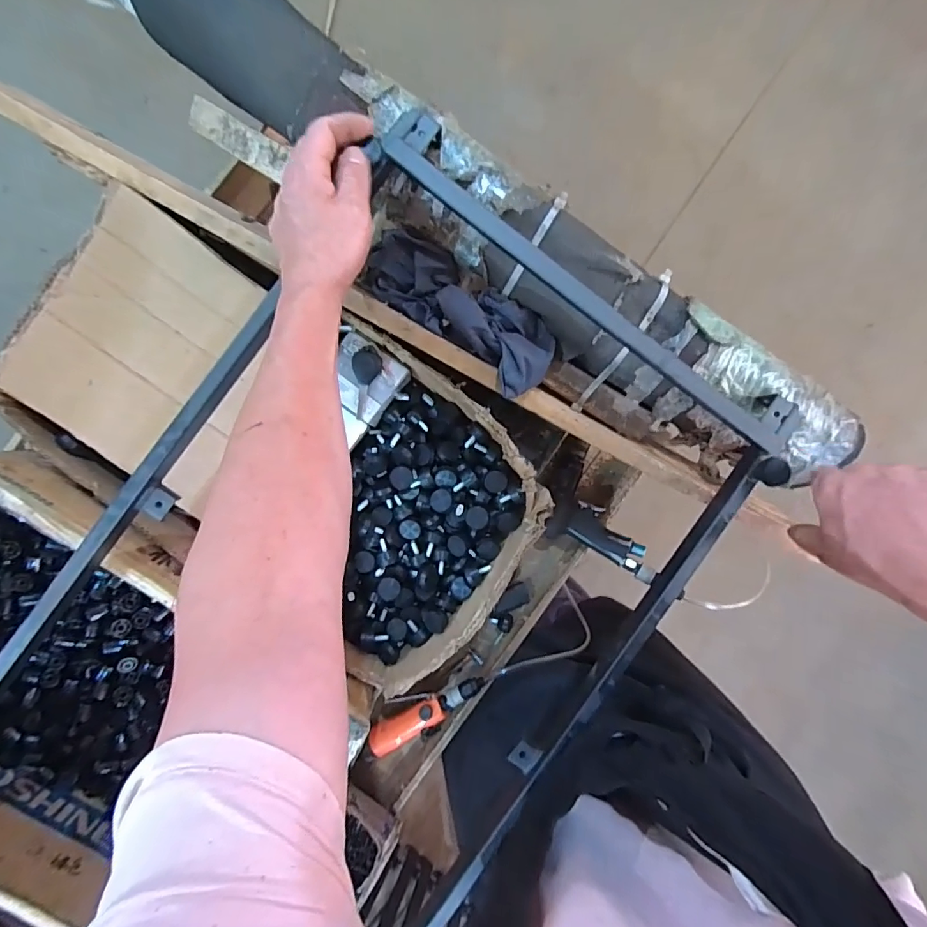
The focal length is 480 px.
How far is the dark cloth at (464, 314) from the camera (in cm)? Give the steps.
Edge pixels: (374, 244), (546, 375)
Actual span across the view ≈ 22.8 cm
Span in the image = √((546 − 374)² + (375 − 244)²) = 216 px
Distance = focal length × actual span / span in the image = 480 × 22.8 / 216 = 50.7 cm
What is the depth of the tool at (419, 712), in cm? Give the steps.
Edge pixels: (368, 747), (486, 679)
Actual span across the view ≈ 19.9 cm
Span in the image = √((486 − 368)² + (747 − 679)²) = 136 px
Distance = focal length × actual span / span in the image = 480 × 19.9 / 136 = 70.2 cm
